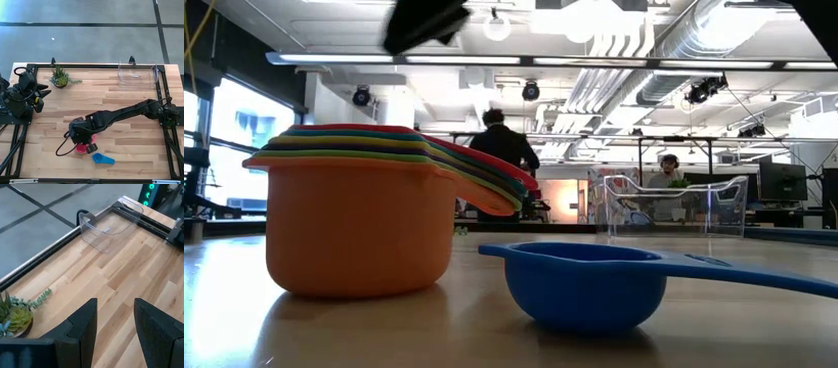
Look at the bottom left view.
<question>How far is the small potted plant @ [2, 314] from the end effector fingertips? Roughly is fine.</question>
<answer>Close to 0.38 metres.</answer>
